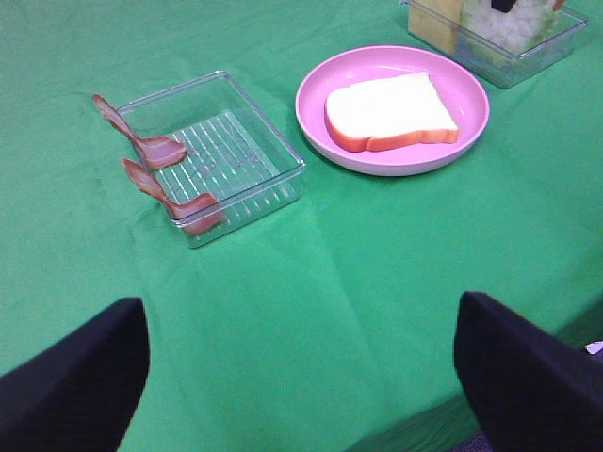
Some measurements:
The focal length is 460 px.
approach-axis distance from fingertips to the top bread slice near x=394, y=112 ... 405 mm
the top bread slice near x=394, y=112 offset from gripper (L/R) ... Right by 108 mm
